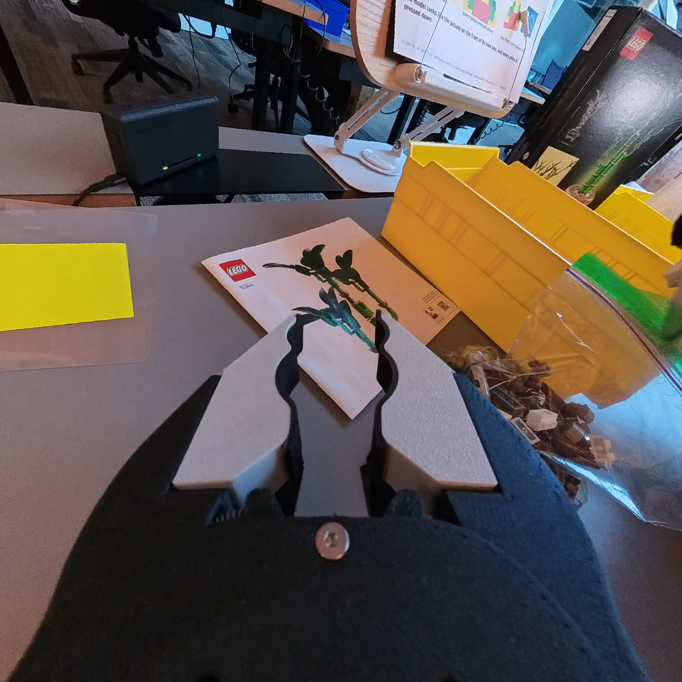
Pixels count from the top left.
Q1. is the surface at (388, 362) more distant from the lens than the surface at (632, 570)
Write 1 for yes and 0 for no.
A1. 0

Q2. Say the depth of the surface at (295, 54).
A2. roughly 136.7 centimetres

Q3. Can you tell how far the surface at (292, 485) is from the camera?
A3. roughly 16.2 centimetres

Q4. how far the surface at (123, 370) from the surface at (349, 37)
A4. roughly 206.3 centimetres

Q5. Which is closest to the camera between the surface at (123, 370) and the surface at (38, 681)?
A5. the surface at (38, 681)

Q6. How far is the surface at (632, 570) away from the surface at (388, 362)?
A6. roughly 25.8 centimetres

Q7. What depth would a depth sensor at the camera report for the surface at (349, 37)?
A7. roughly 147.8 centimetres

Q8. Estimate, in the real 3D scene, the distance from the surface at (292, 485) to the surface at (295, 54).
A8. roughly 189.4 centimetres

